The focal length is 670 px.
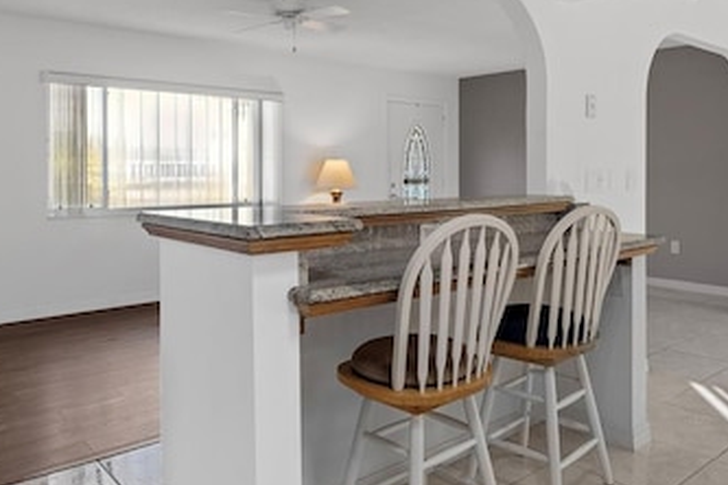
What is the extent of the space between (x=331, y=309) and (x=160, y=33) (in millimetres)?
4979

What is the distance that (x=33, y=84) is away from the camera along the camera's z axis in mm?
5571

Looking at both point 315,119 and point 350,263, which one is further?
point 315,119

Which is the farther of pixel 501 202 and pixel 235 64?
pixel 235 64

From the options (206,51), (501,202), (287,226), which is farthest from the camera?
(206,51)

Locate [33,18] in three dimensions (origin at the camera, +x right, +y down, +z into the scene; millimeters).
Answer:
(-2547, -1776, 5492)

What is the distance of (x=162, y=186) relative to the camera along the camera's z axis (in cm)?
636

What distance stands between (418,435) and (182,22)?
4583mm

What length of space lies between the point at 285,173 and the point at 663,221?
384cm

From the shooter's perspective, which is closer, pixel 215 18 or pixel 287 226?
pixel 287 226

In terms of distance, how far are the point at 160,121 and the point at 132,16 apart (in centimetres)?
113

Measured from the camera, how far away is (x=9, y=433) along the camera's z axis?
342 centimetres

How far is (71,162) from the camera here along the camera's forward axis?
5.87 m

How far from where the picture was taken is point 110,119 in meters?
5.98

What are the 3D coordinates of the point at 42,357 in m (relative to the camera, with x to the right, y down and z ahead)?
(-2.01, 0.70, 4.70)

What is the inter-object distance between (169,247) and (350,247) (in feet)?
1.85

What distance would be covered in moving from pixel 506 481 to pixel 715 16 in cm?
346

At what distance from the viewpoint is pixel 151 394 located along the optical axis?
12.7 ft

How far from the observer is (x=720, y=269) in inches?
233

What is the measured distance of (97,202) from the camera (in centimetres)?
603

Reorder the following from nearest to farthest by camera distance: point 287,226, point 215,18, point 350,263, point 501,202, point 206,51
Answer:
point 287,226, point 350,263, point 501,202, point 215,18, point 206,51

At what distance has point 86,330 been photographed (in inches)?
212

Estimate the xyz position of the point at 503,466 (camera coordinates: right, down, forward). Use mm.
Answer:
(568, 882, 2714)
